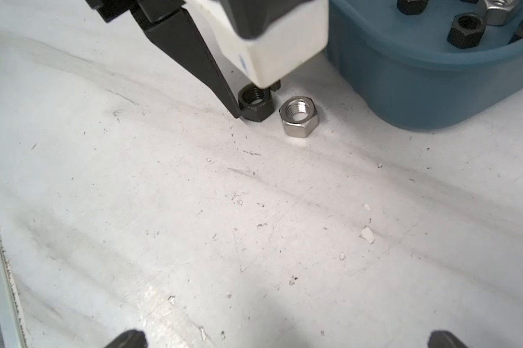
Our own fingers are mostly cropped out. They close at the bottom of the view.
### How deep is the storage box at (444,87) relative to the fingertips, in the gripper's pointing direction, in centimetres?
8.5 centimetres

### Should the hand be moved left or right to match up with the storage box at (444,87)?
right

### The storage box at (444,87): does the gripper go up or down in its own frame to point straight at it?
up

